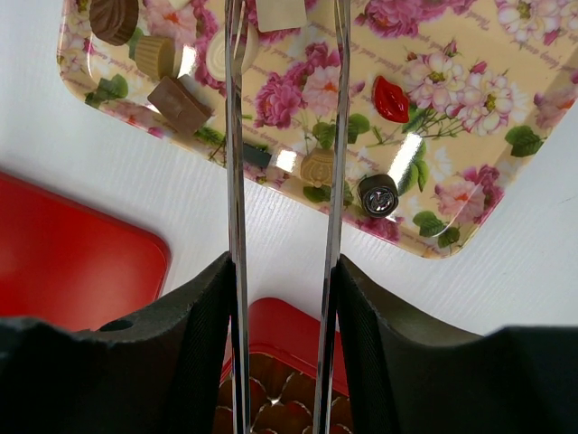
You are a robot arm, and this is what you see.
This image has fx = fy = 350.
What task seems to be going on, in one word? Sorting
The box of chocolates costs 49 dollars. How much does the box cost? 49 dollars
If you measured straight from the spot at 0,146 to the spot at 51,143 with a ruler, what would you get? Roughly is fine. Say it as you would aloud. forty-two millimetres
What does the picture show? A gripper's two long metal fingers reach over a floral tray of chocolates on a white surface, with red containers nearby.
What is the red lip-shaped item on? The red lip-shaped item is on the floral tray.
